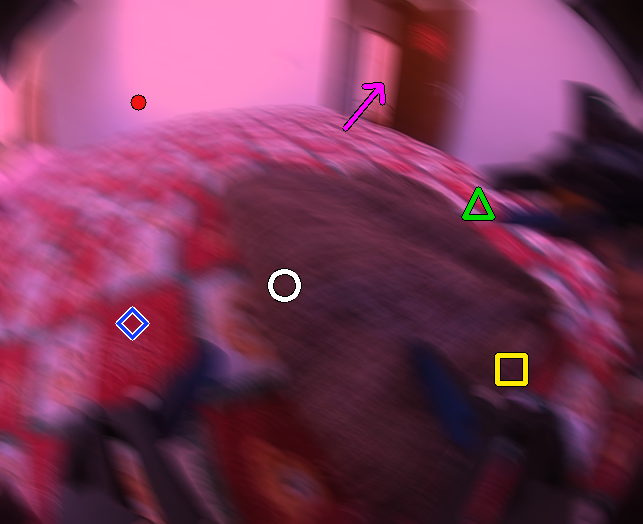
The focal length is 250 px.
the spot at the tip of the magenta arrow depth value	2933 millimetres.
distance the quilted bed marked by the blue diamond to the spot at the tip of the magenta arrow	4278 millimetres.
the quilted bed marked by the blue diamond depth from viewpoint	121 millimetres.
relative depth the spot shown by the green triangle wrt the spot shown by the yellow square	190 millimetres.
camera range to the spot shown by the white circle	108 millimetres.
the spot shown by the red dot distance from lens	1072 millimetres.
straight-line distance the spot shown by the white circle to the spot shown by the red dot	1962 millimetres.
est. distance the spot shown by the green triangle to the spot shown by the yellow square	275 millimetres.
